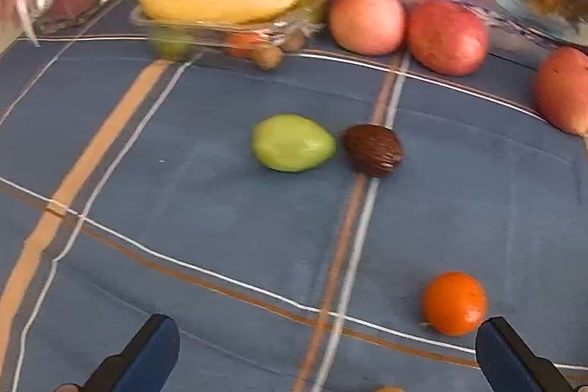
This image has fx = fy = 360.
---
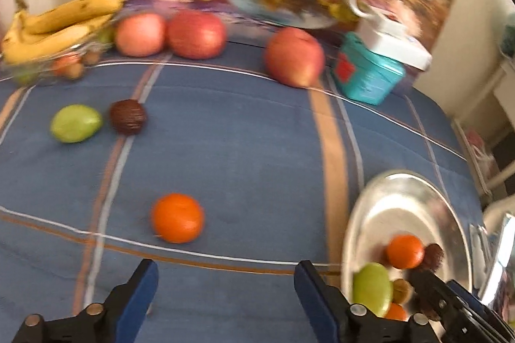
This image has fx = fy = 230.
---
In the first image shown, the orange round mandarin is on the right.
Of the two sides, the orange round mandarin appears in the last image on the left.
